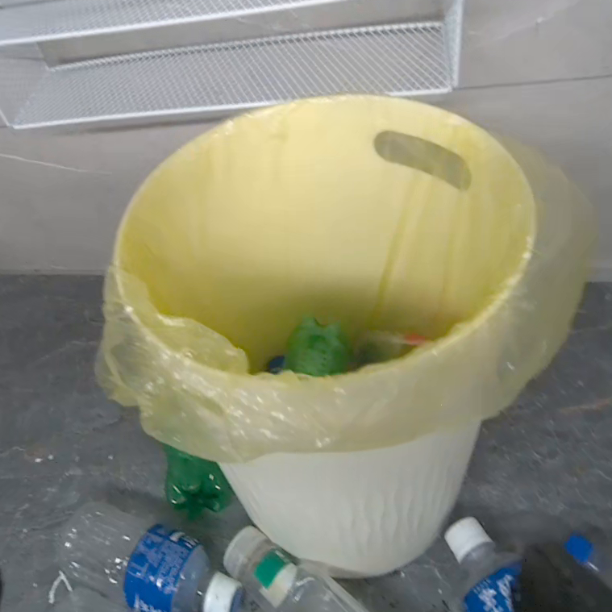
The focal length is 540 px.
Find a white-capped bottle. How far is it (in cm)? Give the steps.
Location: (141, 563)
Opposite edges: (63, 530), (239, 605)
Size in pixels = sqrt((239 - 63)^2 + (605 - 530)^2) = 191 px
Actual size ≈ 16.5 cm
Distance from the camera = focal length * actual size / size in pixels = 540 * 16.5 / 191 = 46.6 cm
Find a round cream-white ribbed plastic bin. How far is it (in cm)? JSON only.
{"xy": [356, 512], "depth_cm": 36.3}
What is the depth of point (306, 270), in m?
0.539
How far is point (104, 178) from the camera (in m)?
0.722
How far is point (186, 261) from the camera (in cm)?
45.1
